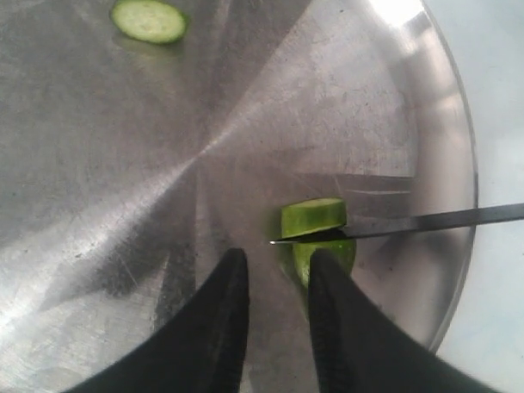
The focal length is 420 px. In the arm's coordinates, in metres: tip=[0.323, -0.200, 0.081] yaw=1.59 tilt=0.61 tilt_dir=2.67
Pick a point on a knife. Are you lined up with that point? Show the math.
Knife: at (502, 212)
Spot straight below the gripper: (243, 269)
Gap right in the image ≈ 0.130 m
Gap up in the image ≈ 0.024 m
Image right, in the arm's axes = (cos(yaw), sin(yaw)) = (cos(1.59), sin(1.59)) = (-0.019, 1.000)
Image up, in the arm's axes = (-sin(yaw), cos(yaw)) = (-1.000, -0.019)
Move = gap right · image right + gap up · image up = 0.130 · (-0.019, 1.000) + 0.024 · (-1.000, -0.019) = (-0.026, 0.130) m
Goal = tip + move = (0.323, -0.200) + (-0.026, 0.130) = (0.297, -0.070) m
Length of the move = √((-0.026)² + 0.130²) = 0.133 m
Lined up (within 0.02 m)? 0.133 ≥ 0.02, so no
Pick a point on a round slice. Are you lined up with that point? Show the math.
Round slice: at (306, 216)
Spot straight below the gripper: (243, 269)
Gap right in the image ≈ 0.020 m
Gap up in the image ≈ 0.020 m
Image right, in the arm's axes = (cos(yaw), sin(yaw)) = (cos(1.59), sin(1.59)) = (-0.019, 1.000)
Image up, in the arm's axes = (-sin(yaw), cos(yaw)) = (-1.000, -0.019)
Move = gap right · image right + gap up · image up = 0.020 · (-0.019, 1.000) + 0.020 · (-1.000, -0.019) = (-0.020, 0.020) m
Goal = tip + move = (0.323, -0.200) + (-0.020, 0.020) = (0.303, -0.180) m
Length of the move = √((-0.020)² + 0.020²) = 0.028 m
Lined up (within 0.02 m)? 0.028 ≥ 0.02, so no
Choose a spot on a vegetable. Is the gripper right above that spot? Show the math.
Vegetable: at (146, 18)
Spot straight below the gripper: (243, 269)
Gap right in the image ≈ -0.040 m
Gap up in the image ≈ 0.092 m
Image right, in the arm's axes = (cos(yaw), sin(yaw)) = (cos(1.59), sin(1.59)) = (-0.019, 1.000)
Image up, in the arm's axes = (-sin(yaw), cos(yaw)) = (-1.000, -0.019)
Move = gap right · image right + gap up · image up = -0.040 · (-0.019, 1.000) + 0.092 · (-1.000, -0.019) = (-0.091, -0.042) m
Goal = tip + move = (0.323, -0.200) + (-0.091, -0.042) = (0.232, -0.242) m
Length of the move = √((-0.091)² + (-0.042)²) = 0.100 m
Lined up (within 0.02 m)? 0.100 ≥ 0.02, so no
